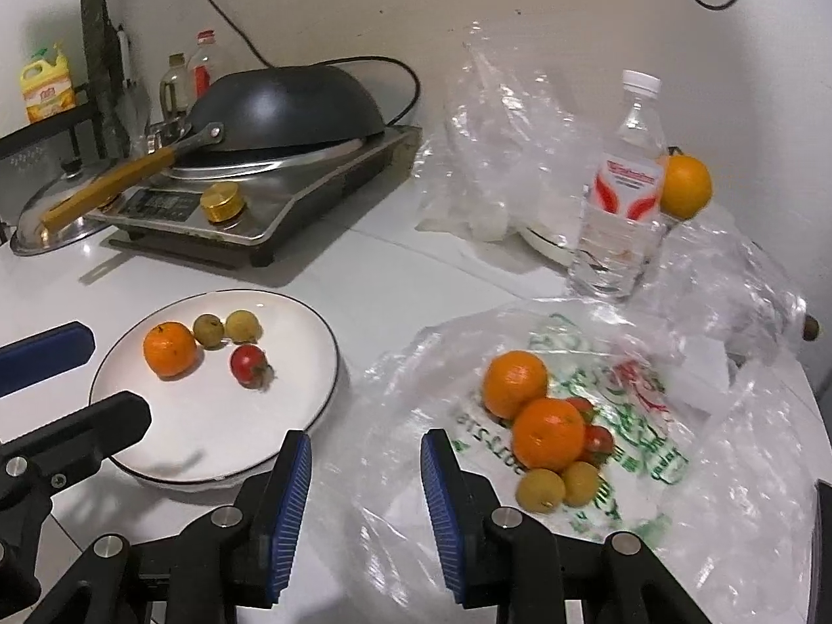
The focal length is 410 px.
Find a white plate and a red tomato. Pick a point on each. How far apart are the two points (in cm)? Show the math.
White plate: pixel (265, 431), depth ~ 24.2 cm
Red tomato: pixel (247, 363), depth ~ 25.8 cm
Offset in the image plane ~ 4.4 cm
Depth offset = 25.8 - 24.2 = 1.6 cm
Straight-line distance = sqrt(offset in the image plane**2 + depth offset**2) = sqrt(4.4**2 + 1.6**2) = 4.7 cm
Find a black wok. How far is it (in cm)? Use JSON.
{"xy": [278, 102], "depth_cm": 43.4}
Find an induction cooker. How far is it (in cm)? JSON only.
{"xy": [265, 201], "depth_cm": 35.4}
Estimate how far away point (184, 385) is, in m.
0.271
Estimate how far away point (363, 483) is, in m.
0.211
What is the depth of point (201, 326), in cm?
28.8
